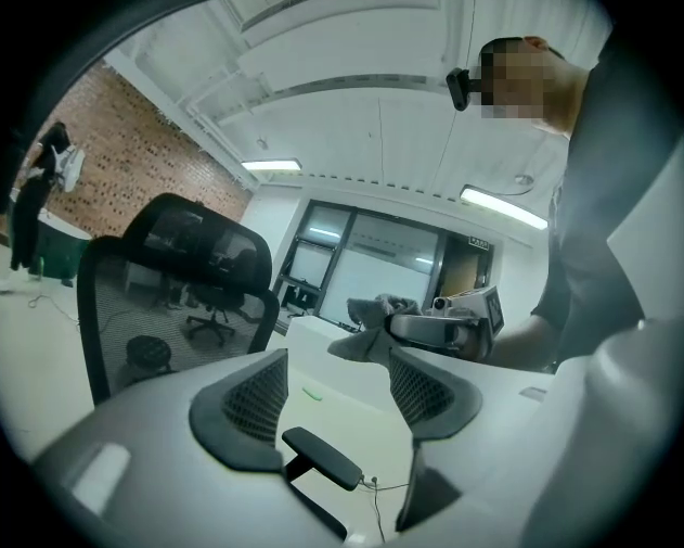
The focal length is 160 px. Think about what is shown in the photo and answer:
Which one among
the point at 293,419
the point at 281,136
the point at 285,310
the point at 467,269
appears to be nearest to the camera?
the point at 293,419

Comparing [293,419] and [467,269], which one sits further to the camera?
[467,269]

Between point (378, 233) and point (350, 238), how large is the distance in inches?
20.79

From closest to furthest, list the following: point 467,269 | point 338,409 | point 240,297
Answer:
point 240,297, point 338,409, point 467,269

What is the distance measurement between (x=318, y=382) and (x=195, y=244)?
198.0 cm

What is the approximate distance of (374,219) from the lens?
299.3 centimetres

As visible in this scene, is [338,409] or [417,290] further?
[417,290]

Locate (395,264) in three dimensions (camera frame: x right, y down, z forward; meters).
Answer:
(0.915, -0.167, 2.739)

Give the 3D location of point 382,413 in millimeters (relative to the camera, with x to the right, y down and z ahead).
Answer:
(437, 1520, 1439)

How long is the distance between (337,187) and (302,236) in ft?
3.882

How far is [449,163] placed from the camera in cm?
157.6

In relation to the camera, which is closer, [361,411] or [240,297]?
[240,297]

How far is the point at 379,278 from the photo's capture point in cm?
273.3

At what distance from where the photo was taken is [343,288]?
283.7cm

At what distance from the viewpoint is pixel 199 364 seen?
309mm

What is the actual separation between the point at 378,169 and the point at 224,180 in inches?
115.93

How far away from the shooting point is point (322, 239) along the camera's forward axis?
3135 mm

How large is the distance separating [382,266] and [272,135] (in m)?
2.818

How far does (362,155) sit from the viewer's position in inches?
79.92

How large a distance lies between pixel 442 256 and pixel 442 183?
119.9 cm

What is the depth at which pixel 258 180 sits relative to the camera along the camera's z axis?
3225 millimetres

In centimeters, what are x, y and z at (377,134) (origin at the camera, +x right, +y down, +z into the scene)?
(43.7, -168.8, 158.7)

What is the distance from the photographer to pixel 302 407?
1.239m
